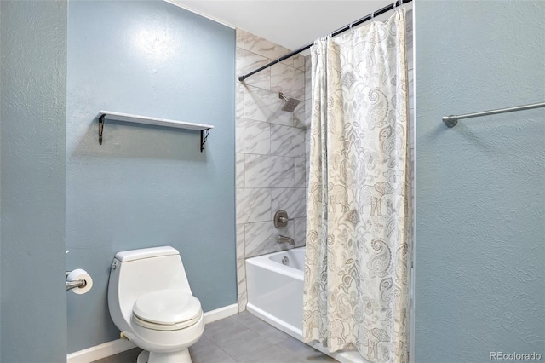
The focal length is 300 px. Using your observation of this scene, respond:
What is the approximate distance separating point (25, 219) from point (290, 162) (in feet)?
8.64

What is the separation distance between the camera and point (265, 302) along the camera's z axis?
2494mm

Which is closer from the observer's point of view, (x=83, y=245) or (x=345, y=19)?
(x=83, y=245)

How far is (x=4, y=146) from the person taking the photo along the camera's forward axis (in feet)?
1.73

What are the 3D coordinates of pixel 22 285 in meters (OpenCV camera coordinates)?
(-0.46, 0.19, 0.55)

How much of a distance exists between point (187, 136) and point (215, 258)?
1028mm

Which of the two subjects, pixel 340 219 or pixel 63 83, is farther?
pixel 340 219

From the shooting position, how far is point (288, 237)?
2994 millimetres

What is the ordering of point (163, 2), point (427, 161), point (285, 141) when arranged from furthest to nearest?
point (285, 141) > point (163, 2) > point (427, 161)

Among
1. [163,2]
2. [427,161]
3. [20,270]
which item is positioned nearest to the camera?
[20,270]

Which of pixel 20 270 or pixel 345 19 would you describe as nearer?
pixel 20 270

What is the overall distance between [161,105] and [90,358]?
1761 mm

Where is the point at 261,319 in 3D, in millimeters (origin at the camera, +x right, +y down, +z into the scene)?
(-89, 1147, 2494)

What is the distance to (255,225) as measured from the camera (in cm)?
276

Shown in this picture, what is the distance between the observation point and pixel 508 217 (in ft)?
3.53

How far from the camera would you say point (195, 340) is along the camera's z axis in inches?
65.5

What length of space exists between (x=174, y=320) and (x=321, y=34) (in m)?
2.60

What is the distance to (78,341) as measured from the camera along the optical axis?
1888 mm

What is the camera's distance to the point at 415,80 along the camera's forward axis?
4.32 feet

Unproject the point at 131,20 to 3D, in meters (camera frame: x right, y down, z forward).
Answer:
(-0.99, -1.14, 2.11)

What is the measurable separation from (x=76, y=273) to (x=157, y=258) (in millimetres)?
1053

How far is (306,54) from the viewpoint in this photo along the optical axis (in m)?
3.20

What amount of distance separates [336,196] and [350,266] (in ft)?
1.42
